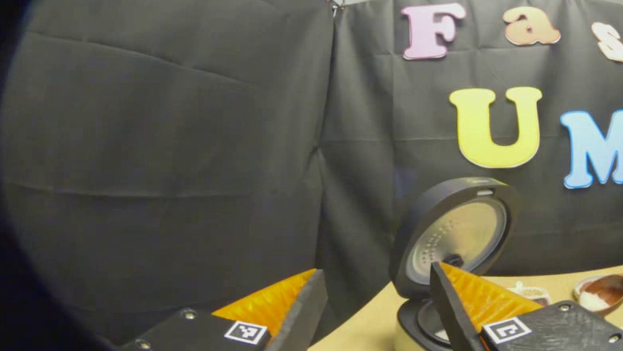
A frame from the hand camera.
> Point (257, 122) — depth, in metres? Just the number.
0.905
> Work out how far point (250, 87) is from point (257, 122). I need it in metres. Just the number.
0.149
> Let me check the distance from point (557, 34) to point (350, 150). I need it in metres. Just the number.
1.126
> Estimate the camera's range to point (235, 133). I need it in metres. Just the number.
0.845
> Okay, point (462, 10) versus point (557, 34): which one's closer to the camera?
point (557, 34)
